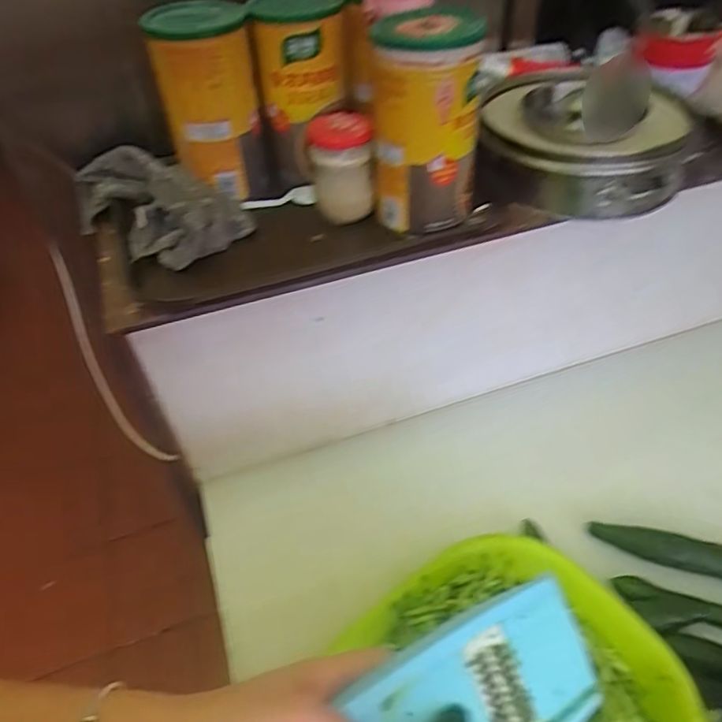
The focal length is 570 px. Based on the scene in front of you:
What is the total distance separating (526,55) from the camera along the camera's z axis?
695mm

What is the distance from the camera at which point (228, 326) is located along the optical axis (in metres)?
0.579

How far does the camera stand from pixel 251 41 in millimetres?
533

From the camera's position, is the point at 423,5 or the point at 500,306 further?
the point at 500,306

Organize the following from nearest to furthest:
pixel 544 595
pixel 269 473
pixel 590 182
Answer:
pixel 544 595 → pixel 590 182 → pixel 269 473

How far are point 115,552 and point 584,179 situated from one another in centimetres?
152.2

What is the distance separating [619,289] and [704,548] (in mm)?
338

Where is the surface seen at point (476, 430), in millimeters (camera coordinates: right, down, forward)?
(179, 108, 877)

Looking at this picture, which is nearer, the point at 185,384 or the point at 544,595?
the point at 544,595

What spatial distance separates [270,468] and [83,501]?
1.034 m

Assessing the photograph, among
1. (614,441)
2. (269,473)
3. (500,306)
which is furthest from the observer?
(614,441)

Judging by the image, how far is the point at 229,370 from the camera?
2.156 ft

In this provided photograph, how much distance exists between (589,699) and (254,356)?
1.483ft

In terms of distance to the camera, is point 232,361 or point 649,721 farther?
point 232,361

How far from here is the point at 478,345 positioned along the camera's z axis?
2.534ft

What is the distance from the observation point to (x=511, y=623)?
1.417 feet

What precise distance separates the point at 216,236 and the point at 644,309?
61.9 centimetres

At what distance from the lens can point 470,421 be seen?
2.866 feet

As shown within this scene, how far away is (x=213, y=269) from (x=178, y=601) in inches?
51.88

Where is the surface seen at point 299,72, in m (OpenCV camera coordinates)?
(-0.063, -0.292, 0.572)

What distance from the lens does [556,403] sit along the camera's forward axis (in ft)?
2.902

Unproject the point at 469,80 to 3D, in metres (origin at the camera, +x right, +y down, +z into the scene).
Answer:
(0.090, -0.232, 0.467)

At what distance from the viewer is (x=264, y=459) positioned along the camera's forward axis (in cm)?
78.2
